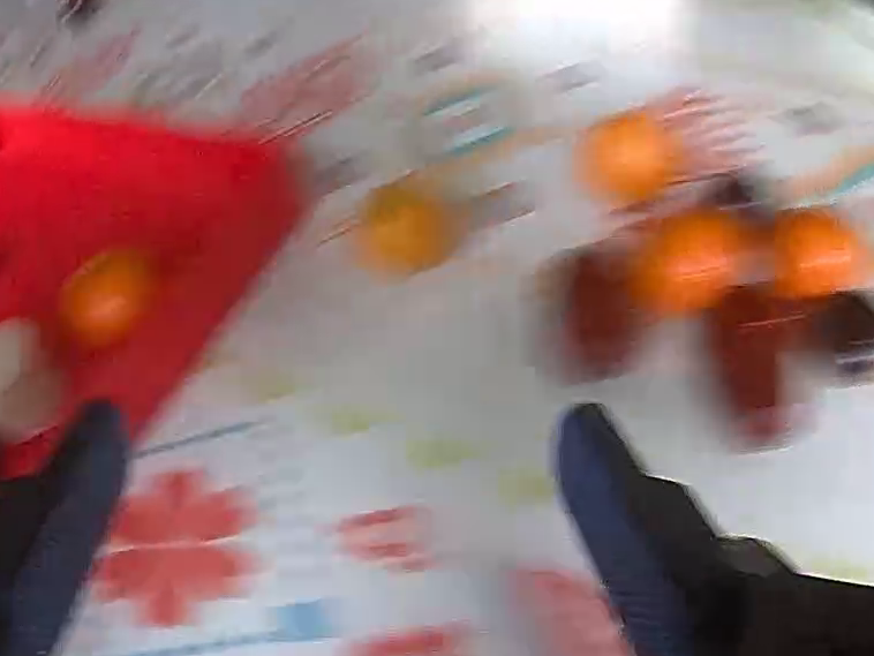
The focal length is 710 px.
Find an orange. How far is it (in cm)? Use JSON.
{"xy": [104, 298], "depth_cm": 23.5}
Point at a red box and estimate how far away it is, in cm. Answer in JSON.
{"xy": [46, 188], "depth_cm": 34.7}
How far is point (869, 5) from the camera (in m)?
0.262
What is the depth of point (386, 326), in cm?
23.4
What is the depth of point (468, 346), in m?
0.219
